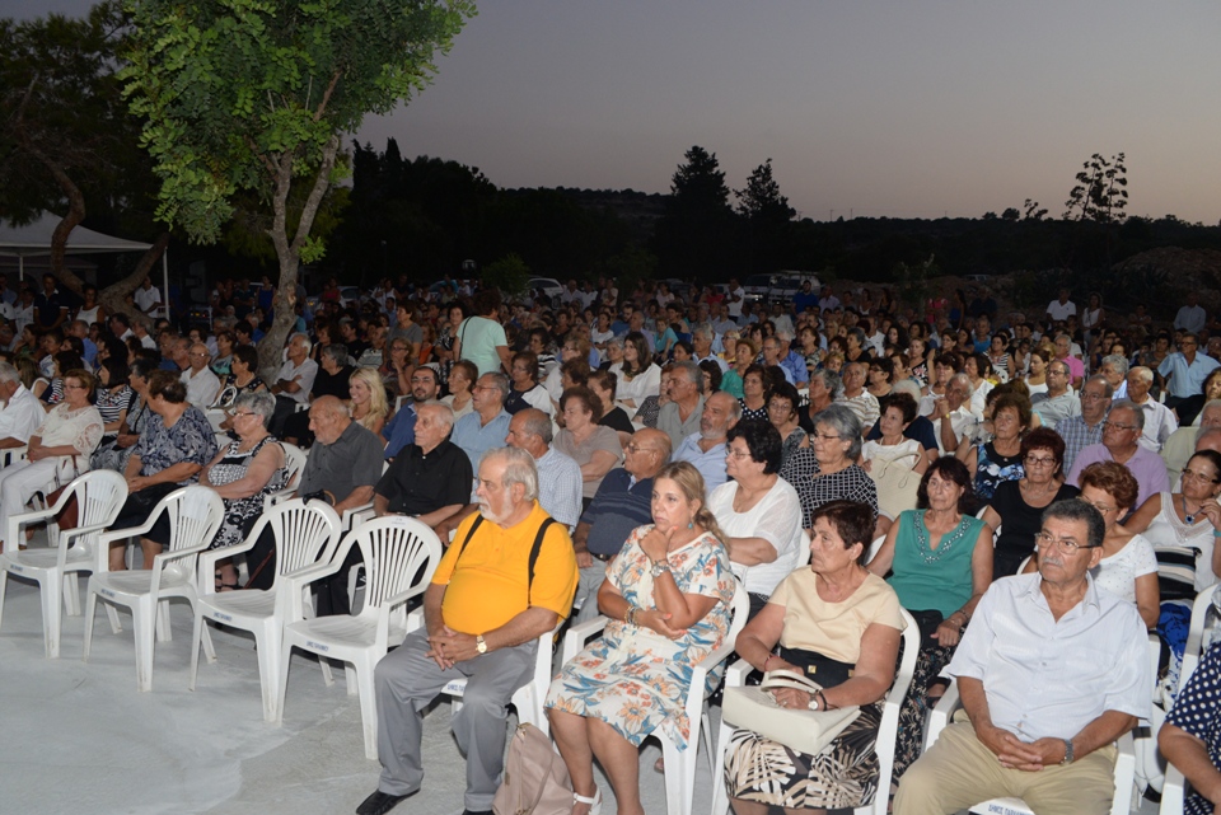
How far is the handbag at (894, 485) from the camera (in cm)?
450.3
